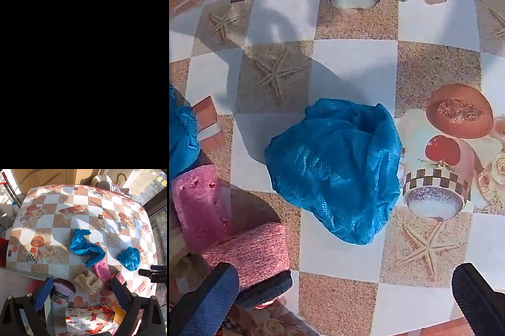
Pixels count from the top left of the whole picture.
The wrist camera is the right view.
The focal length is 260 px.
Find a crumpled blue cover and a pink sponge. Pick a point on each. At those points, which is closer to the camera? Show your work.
Crumpled blue cover: pixel (338, 164), depth ≈ 14.1 cm
Pink sponge: pixel (203, 205), depth ≈ 19.2 cm
Compare the depths: 14.1 < 19.2
Closer to the camera: crumpled blue cover
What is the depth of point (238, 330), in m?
0.229
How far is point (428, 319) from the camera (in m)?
0.194
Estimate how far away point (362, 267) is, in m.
0.197
